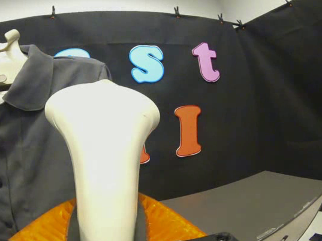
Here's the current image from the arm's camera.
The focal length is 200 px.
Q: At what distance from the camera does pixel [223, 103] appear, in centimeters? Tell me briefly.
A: In camera coordinates, pixel [223, 103] has a depth of 127.0 cm.
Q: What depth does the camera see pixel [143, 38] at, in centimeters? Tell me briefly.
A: Relative to the camera, pixel [143, 38] sits at a depth of 113.7 cm.
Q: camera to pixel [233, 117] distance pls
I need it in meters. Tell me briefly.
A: The distance between the lens and pixel [233, 117] is 1.288 m.
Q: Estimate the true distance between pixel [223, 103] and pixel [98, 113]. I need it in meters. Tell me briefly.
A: The segment joining pixel [223, 103] and pixel [98, 113] has a length of 1.240 m.
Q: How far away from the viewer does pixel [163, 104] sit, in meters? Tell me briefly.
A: Pixel [163, 104] is at a depth of 1.134 m.
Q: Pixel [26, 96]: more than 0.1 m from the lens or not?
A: Yes
